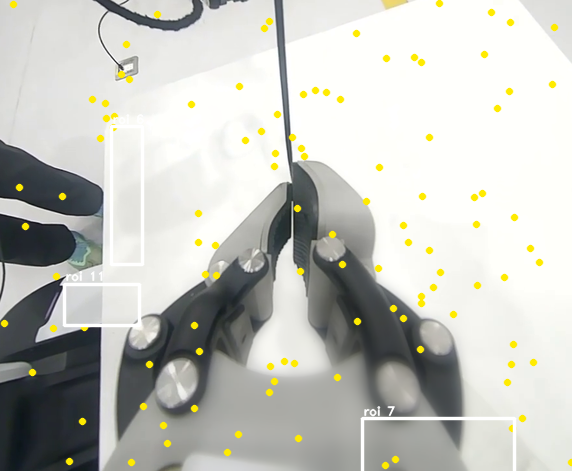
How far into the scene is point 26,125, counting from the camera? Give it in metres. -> 1.41 m
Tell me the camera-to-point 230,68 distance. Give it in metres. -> 0.39 m
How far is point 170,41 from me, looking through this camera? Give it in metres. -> 1.33 m
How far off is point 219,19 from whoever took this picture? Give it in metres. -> 1.30 m
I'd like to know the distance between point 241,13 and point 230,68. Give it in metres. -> 1.26 m
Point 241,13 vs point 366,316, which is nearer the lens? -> point 366,316
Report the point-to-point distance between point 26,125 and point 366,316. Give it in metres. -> 1.98 m
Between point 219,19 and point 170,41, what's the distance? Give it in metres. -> 0.28 m
